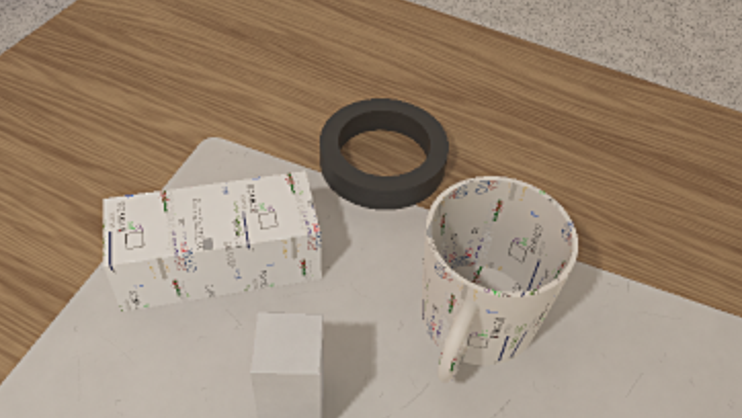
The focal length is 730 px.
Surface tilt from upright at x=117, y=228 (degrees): 90
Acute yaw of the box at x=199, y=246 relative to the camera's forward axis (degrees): 74
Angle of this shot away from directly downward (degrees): 40
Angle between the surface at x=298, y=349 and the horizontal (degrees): 0
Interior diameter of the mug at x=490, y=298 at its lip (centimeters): 9
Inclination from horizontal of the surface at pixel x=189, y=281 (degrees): 90
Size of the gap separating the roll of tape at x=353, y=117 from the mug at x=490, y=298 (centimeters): 6
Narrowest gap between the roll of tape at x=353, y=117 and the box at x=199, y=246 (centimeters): 3
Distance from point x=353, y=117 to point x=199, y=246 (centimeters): 19
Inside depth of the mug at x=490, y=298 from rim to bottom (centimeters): 9
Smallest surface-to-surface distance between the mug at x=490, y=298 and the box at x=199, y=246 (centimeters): 7
